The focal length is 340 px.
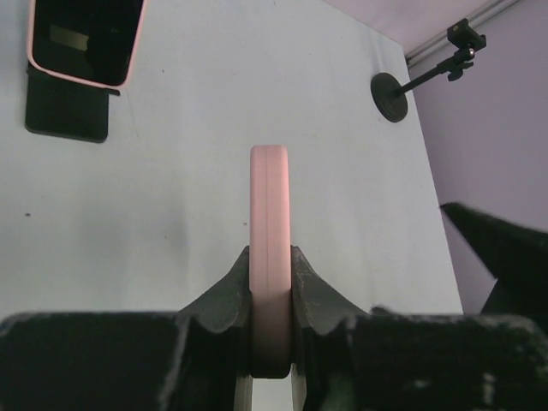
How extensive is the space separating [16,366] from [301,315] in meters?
0.055

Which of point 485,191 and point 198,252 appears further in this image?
point 485,191

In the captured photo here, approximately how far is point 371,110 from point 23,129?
57.2cm

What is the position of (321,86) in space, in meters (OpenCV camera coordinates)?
(0.079, -0.217, 0.591)

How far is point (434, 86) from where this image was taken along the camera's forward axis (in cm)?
83.8

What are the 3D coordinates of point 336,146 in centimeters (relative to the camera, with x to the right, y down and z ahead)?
(10.2, -10.6, 57.7)

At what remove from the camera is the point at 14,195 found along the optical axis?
292 millimetres

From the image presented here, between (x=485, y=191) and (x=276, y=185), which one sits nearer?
(x=276, y=185)

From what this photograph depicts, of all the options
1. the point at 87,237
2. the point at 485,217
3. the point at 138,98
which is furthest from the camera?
the point at 138,98

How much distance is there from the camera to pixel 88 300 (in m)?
0.307

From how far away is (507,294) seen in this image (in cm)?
23.6

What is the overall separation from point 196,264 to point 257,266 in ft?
0.971

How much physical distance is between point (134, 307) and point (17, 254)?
11.0 centimetres

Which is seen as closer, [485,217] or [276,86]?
[485,217]

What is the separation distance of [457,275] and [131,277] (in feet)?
2.382

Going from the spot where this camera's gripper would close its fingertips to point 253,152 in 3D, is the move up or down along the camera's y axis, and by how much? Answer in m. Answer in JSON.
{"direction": "up", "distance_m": 0.036}

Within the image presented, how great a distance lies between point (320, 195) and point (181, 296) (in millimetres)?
264

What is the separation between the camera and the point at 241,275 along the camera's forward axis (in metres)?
0.108

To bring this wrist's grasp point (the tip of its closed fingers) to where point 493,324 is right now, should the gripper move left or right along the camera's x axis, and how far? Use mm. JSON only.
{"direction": "right", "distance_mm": 24}

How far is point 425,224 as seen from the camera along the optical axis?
69.8 centimetres

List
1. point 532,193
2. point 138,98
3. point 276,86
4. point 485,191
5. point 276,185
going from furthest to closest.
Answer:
1. point 485,191
2. point 532,193
3. point 276,86
4. point 138,98
5. point 276,185

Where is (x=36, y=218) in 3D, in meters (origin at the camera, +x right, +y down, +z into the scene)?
(-0.216, 0.009, 0.298)

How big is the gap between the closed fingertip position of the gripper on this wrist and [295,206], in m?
0.340

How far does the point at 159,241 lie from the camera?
0.359 m

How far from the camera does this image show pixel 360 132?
2.076ft

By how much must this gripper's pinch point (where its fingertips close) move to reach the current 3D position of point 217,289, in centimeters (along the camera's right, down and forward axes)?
(-1.6, 0.6, -5.2)

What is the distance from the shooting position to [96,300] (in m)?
0.311
